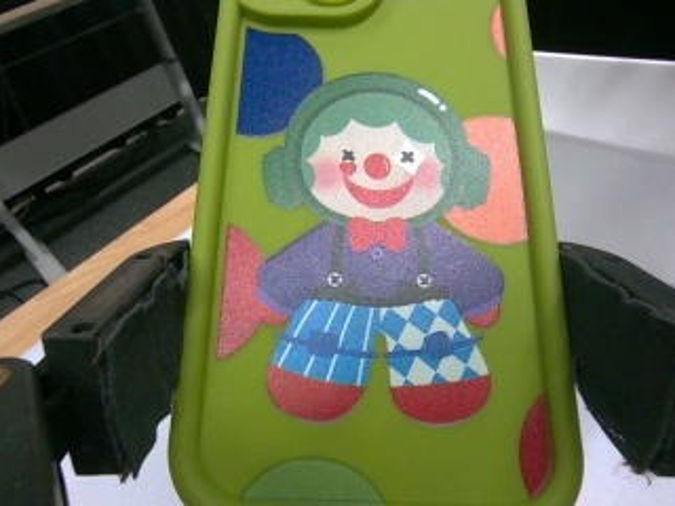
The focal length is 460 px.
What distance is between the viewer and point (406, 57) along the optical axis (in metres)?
0.097

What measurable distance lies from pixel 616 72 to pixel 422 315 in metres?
0.300

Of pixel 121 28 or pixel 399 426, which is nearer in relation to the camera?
pixel 399 426

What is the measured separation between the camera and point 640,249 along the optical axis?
267mm

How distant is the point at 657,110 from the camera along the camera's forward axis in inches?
11.53

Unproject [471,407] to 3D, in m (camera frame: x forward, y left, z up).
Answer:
(0.079, -0.023, -0.027)

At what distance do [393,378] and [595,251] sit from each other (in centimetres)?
4.3

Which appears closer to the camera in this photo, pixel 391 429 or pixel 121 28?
pixel 391 429

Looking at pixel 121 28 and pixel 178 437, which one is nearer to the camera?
pixel 178 437

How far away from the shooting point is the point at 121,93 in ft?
5.147

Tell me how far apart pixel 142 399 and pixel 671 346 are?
74 mm

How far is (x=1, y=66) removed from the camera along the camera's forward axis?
148.8 centimetres

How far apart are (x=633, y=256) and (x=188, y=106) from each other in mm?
1721

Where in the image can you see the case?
(376,262)

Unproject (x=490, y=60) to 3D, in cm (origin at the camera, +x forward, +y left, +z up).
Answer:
(9.7, -3.2, 4.1)

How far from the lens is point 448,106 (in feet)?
0.308

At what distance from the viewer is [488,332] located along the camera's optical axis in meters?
0.082

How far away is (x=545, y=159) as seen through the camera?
0.303 feet
